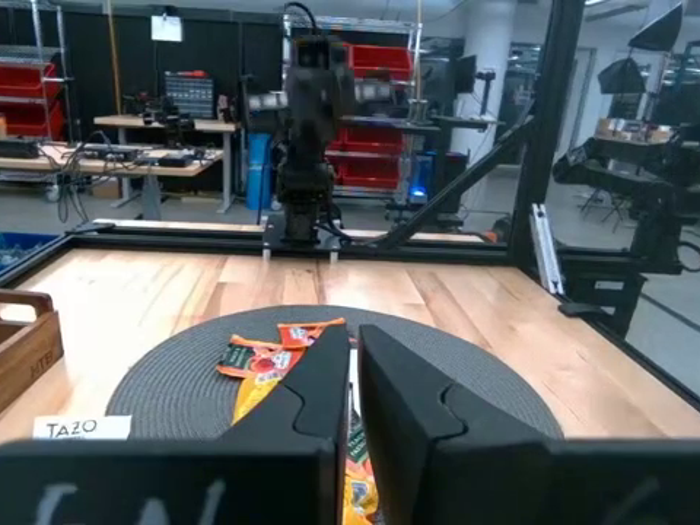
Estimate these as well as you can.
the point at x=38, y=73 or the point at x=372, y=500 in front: the point at x=372, y=500
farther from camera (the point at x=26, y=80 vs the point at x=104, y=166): the point at x=26, y=80
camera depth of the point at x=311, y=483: 0.03 m
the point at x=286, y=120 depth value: 0.58 m
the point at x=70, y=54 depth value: 4.17 m
